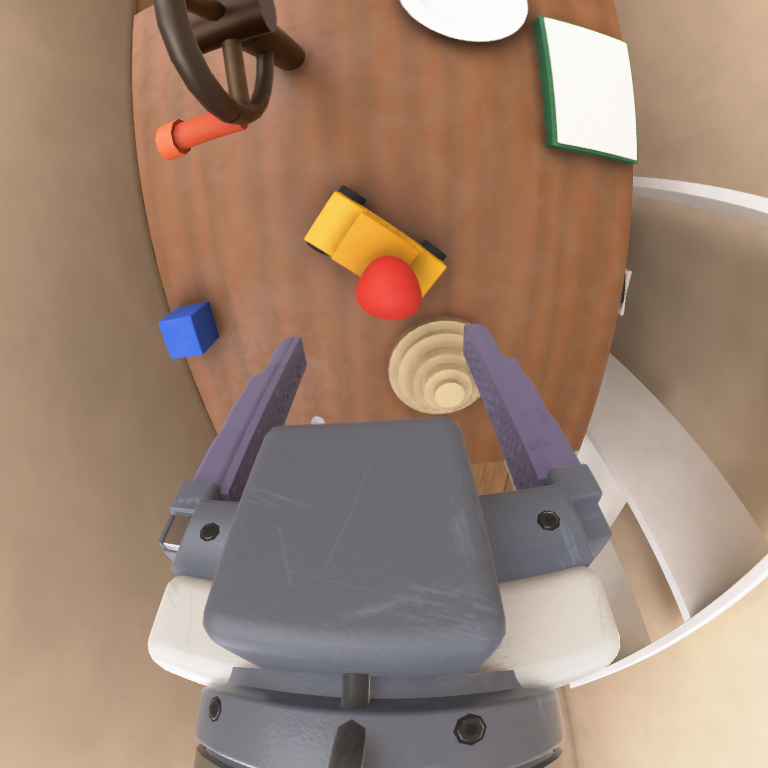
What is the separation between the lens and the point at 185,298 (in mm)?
396

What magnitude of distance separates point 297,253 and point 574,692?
8.215ft

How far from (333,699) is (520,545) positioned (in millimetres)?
40

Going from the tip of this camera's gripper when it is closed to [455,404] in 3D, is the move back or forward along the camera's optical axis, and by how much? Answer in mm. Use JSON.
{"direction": "forward", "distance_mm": 233}

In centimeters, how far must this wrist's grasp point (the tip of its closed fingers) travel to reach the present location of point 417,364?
25.0

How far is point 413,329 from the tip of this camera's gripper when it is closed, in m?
0.253

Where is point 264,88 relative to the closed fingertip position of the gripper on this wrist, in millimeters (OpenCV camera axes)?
(-93, -212, 12)

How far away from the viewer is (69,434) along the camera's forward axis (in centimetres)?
67.8

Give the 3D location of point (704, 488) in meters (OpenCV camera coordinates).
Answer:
(0.797, 0.260, 0.533)

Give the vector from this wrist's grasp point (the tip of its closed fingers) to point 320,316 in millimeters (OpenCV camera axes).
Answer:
(-80, -66, 248)

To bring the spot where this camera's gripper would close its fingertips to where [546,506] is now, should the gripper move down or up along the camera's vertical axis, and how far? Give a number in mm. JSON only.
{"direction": "down", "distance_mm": 44}

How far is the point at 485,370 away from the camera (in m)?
0.127

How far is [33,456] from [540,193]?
1.218 meters

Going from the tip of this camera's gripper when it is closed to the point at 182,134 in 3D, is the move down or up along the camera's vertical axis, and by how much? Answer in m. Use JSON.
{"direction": "up", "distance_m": 0.152}

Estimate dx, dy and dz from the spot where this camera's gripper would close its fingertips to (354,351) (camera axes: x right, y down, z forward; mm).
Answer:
(-39, -23, 275)

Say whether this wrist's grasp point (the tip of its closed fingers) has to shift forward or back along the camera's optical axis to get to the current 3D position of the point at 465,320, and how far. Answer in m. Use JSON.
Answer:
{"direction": "forward", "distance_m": 0.251}

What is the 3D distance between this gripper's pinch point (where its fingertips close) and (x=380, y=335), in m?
0.266

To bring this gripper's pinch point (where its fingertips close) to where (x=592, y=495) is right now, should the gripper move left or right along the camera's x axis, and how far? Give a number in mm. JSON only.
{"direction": "right", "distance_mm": 51}

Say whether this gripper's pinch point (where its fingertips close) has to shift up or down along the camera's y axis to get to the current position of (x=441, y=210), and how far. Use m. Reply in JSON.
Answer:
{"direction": "up", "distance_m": 0.178}

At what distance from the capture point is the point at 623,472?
0.642 metres
